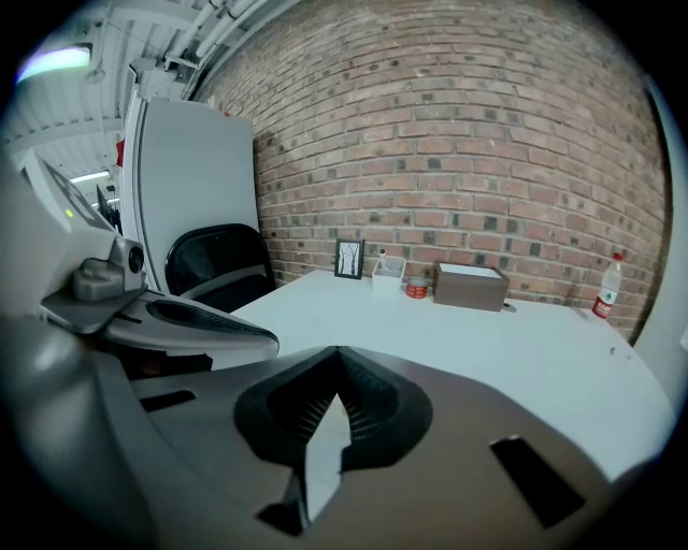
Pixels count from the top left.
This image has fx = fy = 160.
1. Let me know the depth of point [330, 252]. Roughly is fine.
0.68 meters.
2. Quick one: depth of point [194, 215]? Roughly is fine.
0.46 meters.
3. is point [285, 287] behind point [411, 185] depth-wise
Yes.
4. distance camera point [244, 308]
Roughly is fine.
0.43 meters.
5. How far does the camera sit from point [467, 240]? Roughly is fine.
0.43 meters.
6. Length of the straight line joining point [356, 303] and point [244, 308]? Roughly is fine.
0.33 meters.
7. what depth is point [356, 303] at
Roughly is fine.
0.45 meters.
